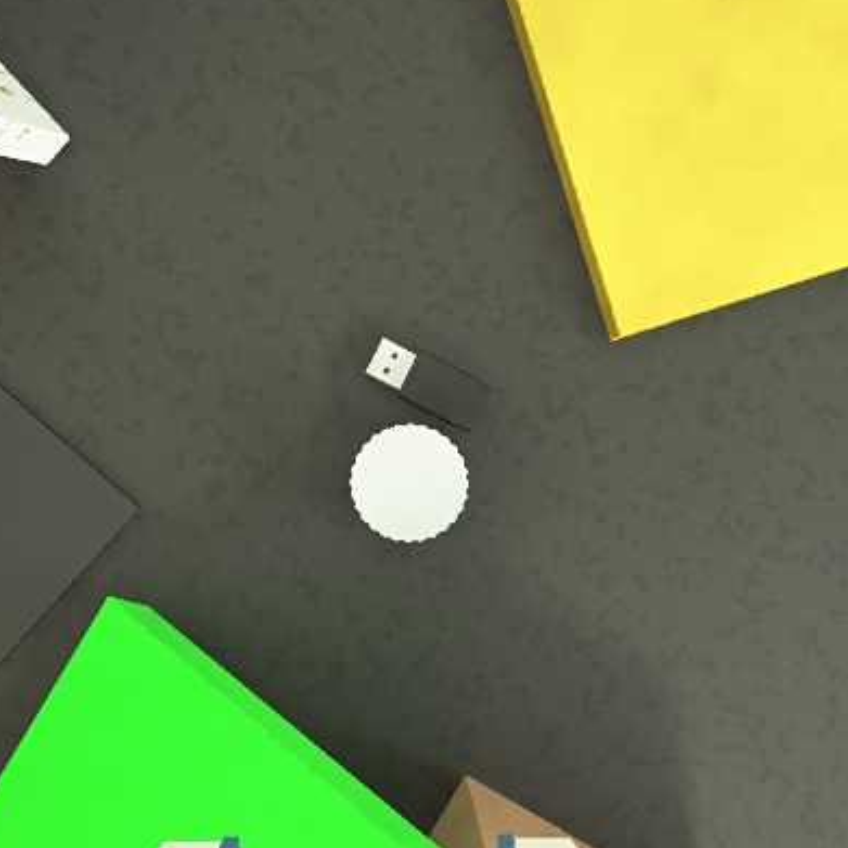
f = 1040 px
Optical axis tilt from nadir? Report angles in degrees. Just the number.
3
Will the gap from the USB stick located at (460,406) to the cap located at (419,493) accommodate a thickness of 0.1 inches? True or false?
True.
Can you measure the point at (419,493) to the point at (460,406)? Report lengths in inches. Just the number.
1.4
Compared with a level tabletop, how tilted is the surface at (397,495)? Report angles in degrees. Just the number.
0
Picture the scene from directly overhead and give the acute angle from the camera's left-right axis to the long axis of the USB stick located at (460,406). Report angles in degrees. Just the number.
27
